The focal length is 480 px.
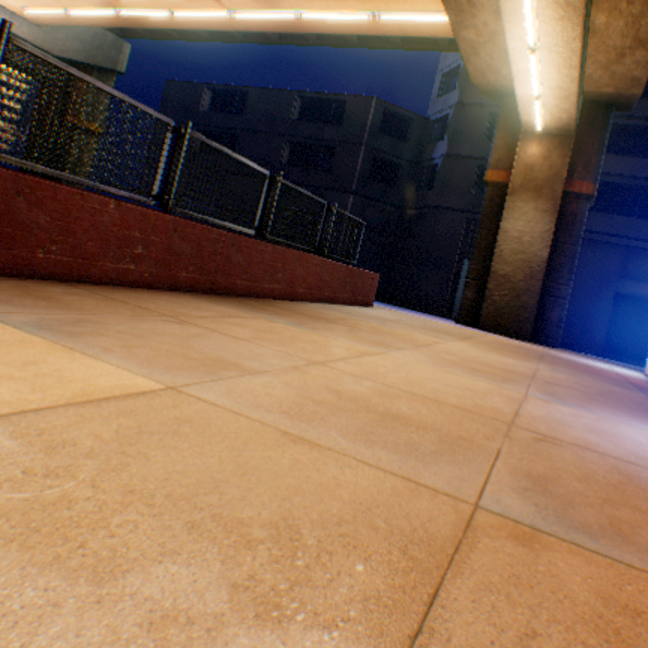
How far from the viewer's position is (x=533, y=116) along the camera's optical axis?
12141mm

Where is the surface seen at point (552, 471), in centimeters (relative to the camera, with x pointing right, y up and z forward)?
(114, -72, 237)

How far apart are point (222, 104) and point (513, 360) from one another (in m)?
32.3

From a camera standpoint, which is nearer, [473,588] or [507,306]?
[473,588]

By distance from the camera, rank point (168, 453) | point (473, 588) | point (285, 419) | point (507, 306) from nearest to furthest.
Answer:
point (473, 588)
point (168, 453)
point (285, 419)
point (507, 306)

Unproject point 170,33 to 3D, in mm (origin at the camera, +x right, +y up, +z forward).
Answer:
(-6614, 12602, 20235)

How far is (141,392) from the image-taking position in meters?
2.30

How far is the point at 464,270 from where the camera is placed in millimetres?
26029

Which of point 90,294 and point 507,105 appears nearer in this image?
point 90,294

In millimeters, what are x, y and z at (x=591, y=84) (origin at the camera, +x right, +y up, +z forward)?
(6754, 6020, 10763)

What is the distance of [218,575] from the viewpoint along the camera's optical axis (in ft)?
3.89

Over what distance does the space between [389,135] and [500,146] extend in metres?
16.2

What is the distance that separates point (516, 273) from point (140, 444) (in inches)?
525

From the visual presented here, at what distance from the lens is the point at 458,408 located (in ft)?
10.8

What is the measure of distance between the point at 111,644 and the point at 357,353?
3.83 metres

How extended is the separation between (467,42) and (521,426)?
34.8ft

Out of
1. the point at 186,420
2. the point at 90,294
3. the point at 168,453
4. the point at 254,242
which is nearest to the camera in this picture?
the point at 168,453

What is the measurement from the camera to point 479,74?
1183 cm

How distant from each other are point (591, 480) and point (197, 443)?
1.87 m

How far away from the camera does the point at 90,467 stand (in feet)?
5.11

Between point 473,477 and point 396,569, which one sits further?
point 473,477

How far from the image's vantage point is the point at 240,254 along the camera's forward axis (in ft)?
24.5

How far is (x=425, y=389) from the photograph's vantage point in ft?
12.1
